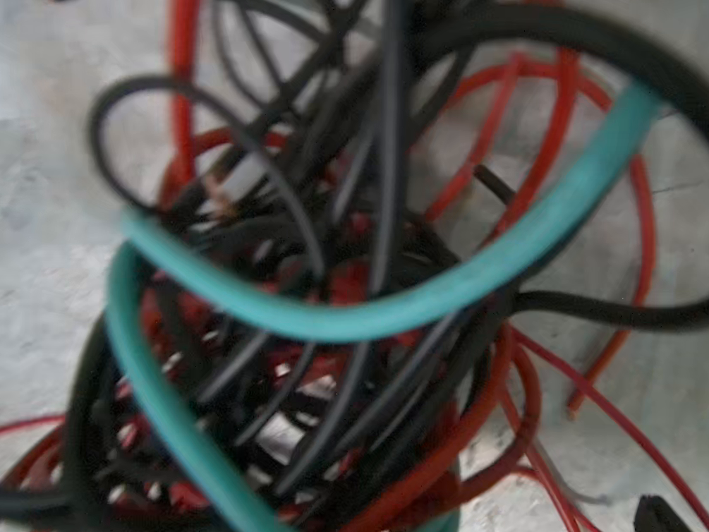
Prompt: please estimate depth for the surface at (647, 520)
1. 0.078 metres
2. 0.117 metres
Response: 1

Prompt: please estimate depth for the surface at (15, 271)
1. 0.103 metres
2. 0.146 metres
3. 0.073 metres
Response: 2

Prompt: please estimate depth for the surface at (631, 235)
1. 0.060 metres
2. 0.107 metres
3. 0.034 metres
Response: 2

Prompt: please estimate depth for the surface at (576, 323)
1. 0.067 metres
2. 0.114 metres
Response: 2

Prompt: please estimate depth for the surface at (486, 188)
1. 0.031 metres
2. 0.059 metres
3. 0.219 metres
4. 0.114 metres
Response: 4

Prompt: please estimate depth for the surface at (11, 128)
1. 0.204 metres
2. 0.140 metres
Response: 2

